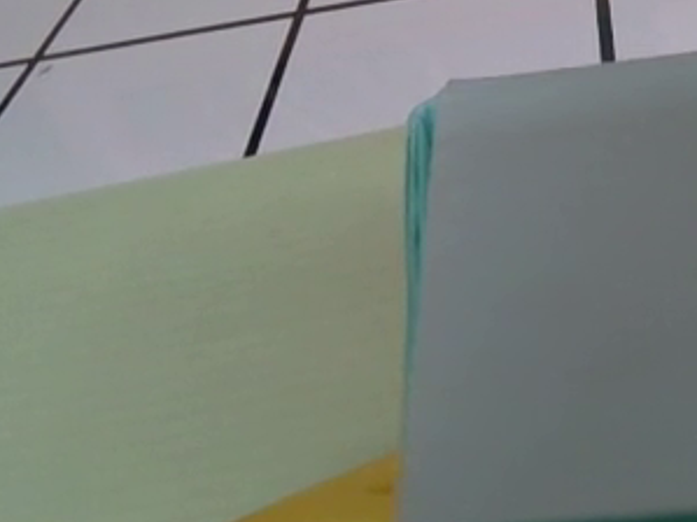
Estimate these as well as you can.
- Tell me the distance from the viewpoint to the surface at (12, 73).
1: 22.0 cm 2: 33.8 cm
- 2
- How far from the camera would you say the surface at (12, 350) is?
1: 17.3 cm 2: 9.3 cm 3: 5.0 cm 4: 2.7 cm
- 1
- How much distance separates the camera from the surface at (57, 415)?
1: 10.2 cm 2: 37.3 cm 3: 15.8 cm 4: 24.3 cm
- 3
- So how far away from us is the surface at (92, 432) in this picture?
1: 15.3 cm 2: 30.3 cm 3: 59.9 cm
- 1
- i need the depth for the surface at (148, 140)
1: 28.0 cm 2: 6.5 cm 3: 13.5 cm 4: 3.1 cm
- 1
- What is the depth value of the surface at (674, 52)?
1: 9.9 cm 2: 15.1 cm 3: 23.2 cm
- 3
